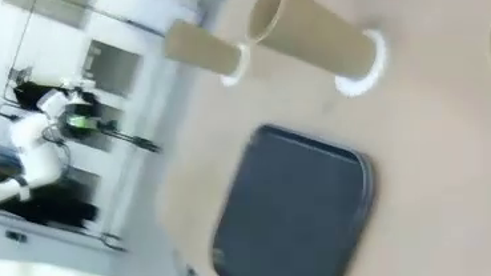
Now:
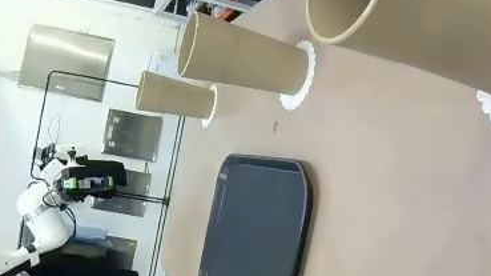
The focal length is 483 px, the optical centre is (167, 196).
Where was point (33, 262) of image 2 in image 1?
[23, 196]
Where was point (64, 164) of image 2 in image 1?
[68, 99]
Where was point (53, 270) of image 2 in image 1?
hidden
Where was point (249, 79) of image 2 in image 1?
[321, 59]
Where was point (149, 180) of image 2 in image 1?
[122, 117]
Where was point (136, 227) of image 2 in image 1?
[101, 162]
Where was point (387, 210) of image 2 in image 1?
[460, 226]
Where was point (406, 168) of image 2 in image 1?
[486, 192]
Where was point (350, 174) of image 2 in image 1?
[420, 180]
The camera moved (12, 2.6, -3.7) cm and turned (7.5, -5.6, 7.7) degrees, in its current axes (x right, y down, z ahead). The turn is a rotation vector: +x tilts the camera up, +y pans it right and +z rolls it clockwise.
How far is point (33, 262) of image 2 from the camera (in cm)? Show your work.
Same point in image 1: (23, 196)
Lens distortion: small
With the camera's turn undone = (23, 196) rotated by (-7.5, 5.6, -7.7) degrees = (77, 275)
Parallax in x = 77 - 33 = 44 px
Pixels from centre = 77 - 167 = -90 px
Depth = (focal length · move right - pixels from centre · move ahead) / parallax = (483 · 12 - (-90) · (-3.7)) / 44 = (5796 - 333) / 44 = 5463 / 44 = 124.2 cm
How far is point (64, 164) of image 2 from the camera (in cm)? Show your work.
Same point in image 1: (68, 99)
Lens distortion: small
With the camera's turn undone = (68, 99) rotated by (-7.5, 5.6, -7.7) degrees = (110, 175)
Parallax in x = 110 - 64 = 46 px
Pixels from centre = 110 - 167 = -57 px
Depth = (focal length · move right - pixels from centre · move ahead) / parallax = (483 · 12 - (-57) · (-3.7)) / 46 = (5796 - 210.9) / 46 = 5585.1 / 46 = 121.4 cm
